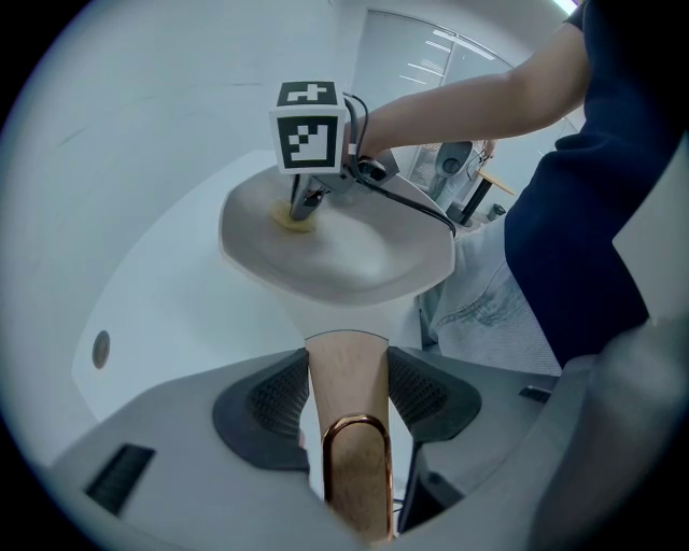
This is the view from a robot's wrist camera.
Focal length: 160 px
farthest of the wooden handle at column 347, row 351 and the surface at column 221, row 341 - The surface at column 221, row 341.
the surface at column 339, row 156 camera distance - 14 cm.
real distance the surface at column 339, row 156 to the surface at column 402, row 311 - 22 cm.
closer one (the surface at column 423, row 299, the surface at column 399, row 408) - The surface at column 399, row 408.
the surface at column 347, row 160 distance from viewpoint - 16 cm.
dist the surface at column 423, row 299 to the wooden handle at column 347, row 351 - 19 cm.
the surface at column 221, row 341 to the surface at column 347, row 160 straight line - 27 cm.
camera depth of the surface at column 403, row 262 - 25 cm.
